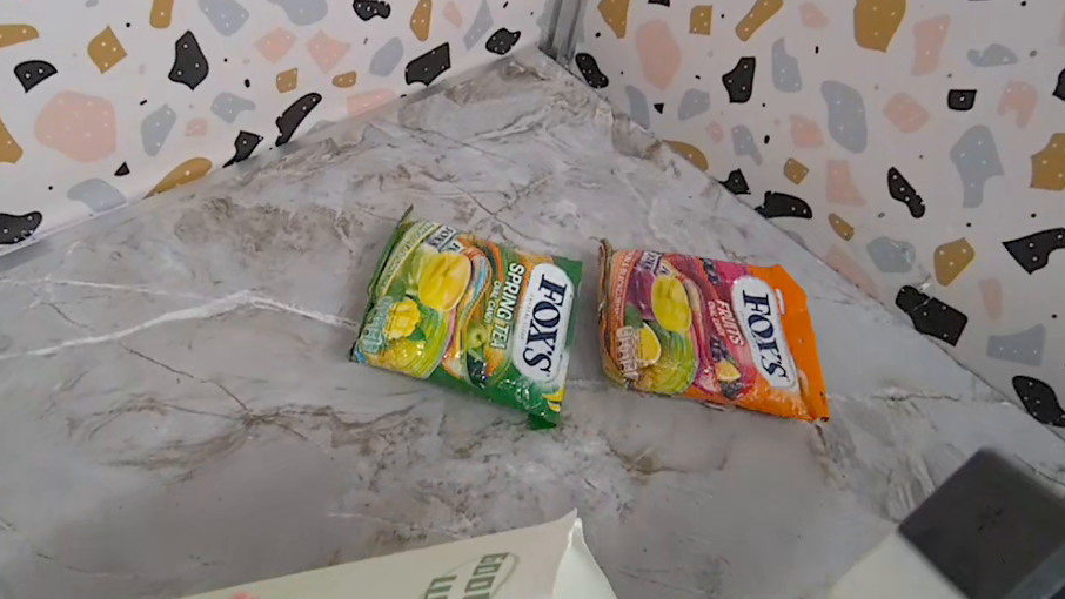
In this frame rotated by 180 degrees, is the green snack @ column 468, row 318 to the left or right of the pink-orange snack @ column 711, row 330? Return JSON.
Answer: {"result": "right"}
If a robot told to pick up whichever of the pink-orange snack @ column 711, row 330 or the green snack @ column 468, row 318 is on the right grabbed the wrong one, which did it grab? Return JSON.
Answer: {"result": "the green snack"}
